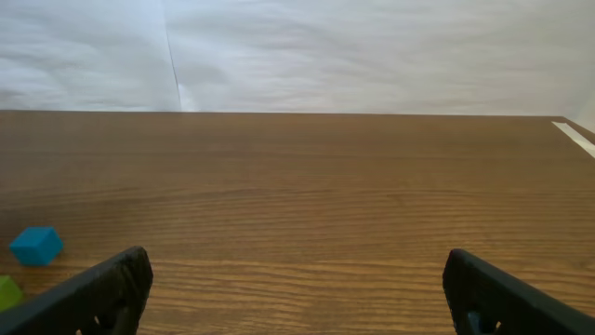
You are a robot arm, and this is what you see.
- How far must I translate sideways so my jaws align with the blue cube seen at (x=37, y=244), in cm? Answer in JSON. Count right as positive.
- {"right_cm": -25.5}
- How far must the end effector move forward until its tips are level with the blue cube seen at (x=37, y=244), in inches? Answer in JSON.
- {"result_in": 5.8}
